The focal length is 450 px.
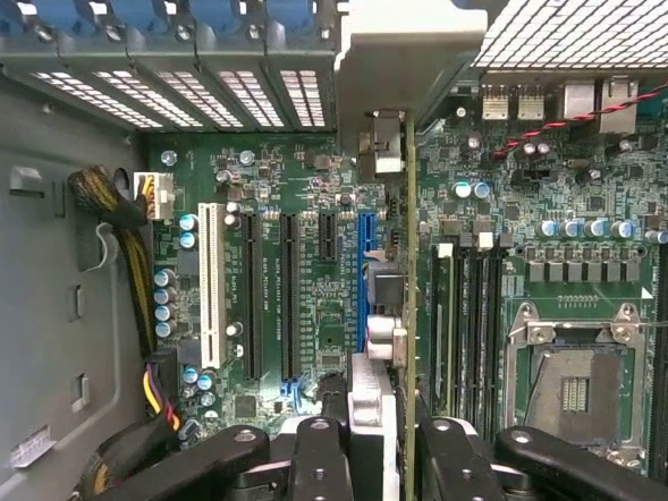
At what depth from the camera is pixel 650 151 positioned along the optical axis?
0.236m

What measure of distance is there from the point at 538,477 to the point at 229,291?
0.183 meters

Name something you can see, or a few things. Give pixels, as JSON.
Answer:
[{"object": "gpu", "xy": [381, 330]}]

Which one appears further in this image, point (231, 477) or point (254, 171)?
point (254, 171)

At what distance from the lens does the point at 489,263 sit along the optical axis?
23.7 cm

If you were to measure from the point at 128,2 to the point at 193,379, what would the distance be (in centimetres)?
18.3

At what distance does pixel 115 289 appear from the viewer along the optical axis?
0.719 ft

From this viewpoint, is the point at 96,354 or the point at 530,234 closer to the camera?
the point at 96,354

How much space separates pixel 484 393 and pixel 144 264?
0.195 m

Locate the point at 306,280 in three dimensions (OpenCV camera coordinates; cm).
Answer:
(-1.5, 1.6, 24.4)

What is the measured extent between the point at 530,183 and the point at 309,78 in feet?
0.472

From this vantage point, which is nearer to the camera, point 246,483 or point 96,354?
point 246,483

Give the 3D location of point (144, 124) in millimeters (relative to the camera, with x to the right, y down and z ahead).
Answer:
(-92, -61, 218)

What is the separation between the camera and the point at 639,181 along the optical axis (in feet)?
0.777

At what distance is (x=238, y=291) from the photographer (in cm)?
24.5

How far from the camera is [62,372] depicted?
7.07 inches

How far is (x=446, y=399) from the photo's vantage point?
9.42 inches

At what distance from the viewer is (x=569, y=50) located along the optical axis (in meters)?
0.177
